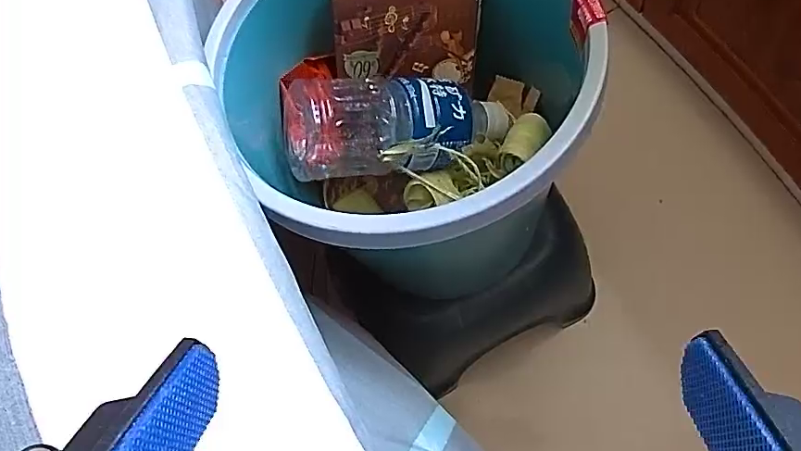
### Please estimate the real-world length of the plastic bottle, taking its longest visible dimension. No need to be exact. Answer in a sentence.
I make the plastic bottle about 6 in.

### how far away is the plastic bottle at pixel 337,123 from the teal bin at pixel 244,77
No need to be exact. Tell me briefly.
3 in or so.

